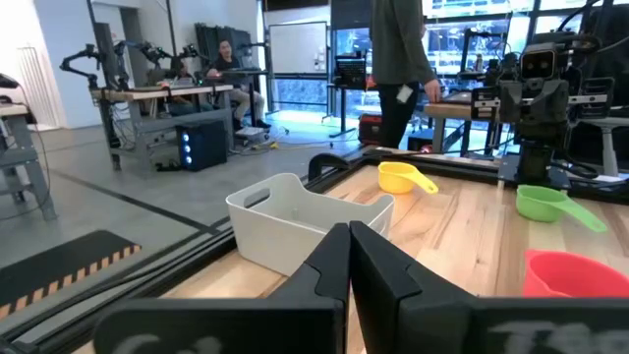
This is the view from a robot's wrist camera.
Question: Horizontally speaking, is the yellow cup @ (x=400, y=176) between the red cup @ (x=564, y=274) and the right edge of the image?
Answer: no

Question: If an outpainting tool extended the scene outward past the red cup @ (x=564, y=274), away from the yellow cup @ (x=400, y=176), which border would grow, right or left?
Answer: right

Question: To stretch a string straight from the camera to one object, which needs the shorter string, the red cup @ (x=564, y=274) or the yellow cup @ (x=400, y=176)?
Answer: the red cup

